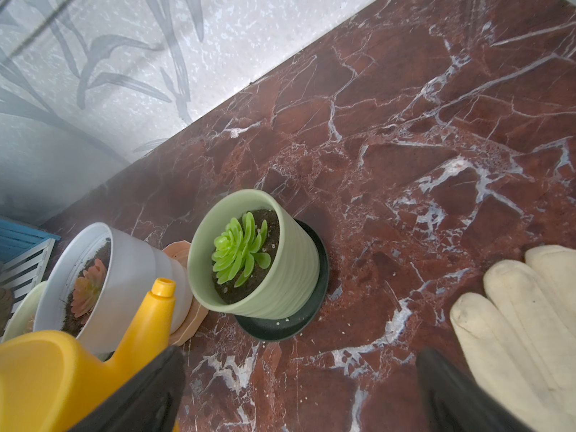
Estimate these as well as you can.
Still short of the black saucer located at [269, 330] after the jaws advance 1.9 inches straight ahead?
yes
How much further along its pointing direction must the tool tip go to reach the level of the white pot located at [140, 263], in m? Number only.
0.145
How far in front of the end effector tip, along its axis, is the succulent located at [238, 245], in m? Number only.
0.118
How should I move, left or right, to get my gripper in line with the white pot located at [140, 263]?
left
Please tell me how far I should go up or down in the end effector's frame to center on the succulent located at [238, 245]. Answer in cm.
down: 2.8
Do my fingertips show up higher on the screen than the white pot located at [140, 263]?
no
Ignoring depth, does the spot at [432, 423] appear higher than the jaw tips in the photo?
no
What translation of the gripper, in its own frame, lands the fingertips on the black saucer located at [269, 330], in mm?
left: 33, down: 129, forward: 119
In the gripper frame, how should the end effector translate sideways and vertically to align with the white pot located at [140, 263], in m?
left: 0.169, down: 0.067
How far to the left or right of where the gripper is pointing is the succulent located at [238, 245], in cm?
left: 5.4
